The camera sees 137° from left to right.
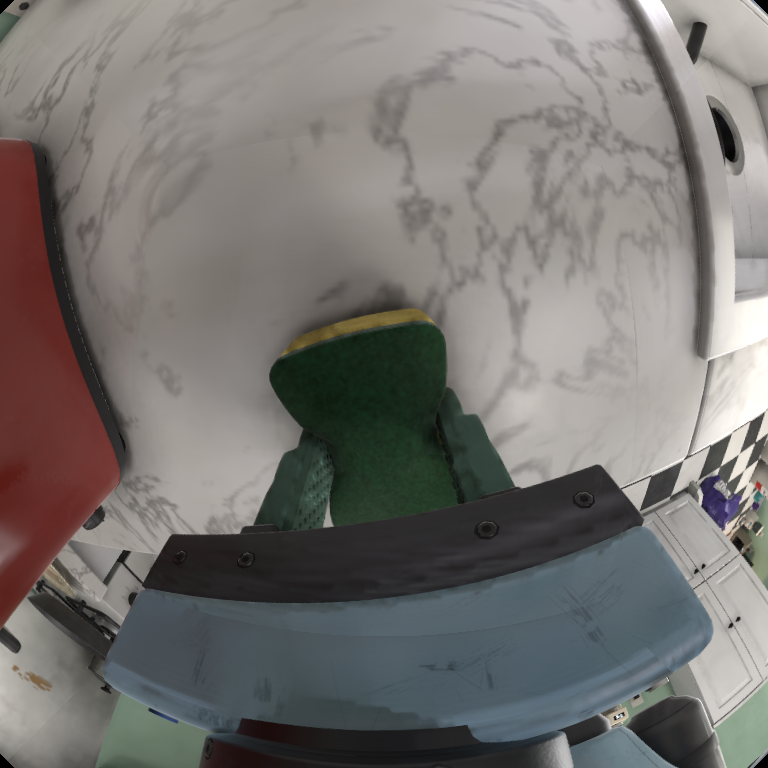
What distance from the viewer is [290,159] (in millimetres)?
108

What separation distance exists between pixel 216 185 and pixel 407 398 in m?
0.126

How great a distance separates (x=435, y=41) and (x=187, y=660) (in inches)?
8.50

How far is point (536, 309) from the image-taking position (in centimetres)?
13.4

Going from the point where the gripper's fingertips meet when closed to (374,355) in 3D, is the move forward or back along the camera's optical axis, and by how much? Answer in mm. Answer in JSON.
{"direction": "back", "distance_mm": 43}

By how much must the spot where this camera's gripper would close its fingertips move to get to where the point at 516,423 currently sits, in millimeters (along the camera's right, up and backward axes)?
(70, -4, -6)

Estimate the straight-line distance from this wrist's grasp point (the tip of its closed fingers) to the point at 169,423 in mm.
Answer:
126

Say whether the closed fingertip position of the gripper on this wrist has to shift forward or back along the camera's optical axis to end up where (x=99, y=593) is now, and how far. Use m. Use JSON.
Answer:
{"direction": "forward", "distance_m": 0.175}

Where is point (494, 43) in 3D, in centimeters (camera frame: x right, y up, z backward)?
(5.1, 15.8, -8.2)

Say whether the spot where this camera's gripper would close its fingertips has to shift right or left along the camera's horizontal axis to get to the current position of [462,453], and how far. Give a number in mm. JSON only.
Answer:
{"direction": "right", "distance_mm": 25}

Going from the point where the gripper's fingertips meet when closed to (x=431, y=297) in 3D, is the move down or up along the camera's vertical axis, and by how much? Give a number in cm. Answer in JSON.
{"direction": "up", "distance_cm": 5.4}

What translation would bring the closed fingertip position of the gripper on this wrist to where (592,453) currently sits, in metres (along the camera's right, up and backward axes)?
(0.129, -0.026, -0.015)

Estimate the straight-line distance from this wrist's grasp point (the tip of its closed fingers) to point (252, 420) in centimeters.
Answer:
6.8

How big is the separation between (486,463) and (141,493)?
0.788ft

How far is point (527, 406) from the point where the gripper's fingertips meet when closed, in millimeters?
74

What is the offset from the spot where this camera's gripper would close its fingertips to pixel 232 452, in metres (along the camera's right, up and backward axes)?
(-0.085, -0.022, -0.013)

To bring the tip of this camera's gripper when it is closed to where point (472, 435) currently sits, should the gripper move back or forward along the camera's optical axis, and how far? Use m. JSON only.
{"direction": "back", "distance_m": 0.048}

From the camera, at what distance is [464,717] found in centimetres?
2.4

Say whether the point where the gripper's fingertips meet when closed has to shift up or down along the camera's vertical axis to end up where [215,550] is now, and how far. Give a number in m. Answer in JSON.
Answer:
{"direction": "down", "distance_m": 0.022}

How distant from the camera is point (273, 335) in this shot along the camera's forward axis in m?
0.139
